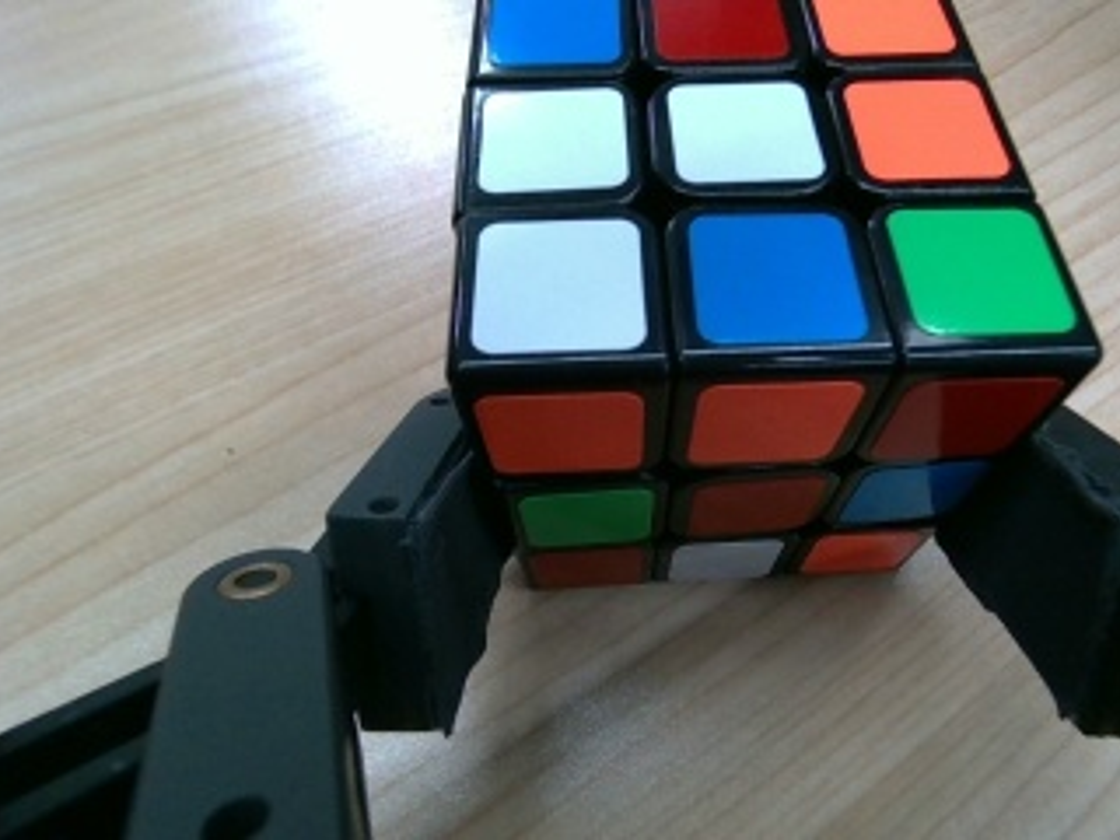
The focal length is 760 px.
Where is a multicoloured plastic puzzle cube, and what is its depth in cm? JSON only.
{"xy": [771, 330], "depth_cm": 6.0}
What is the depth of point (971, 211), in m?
0.066
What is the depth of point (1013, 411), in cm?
6.7
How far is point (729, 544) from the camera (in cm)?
8.7
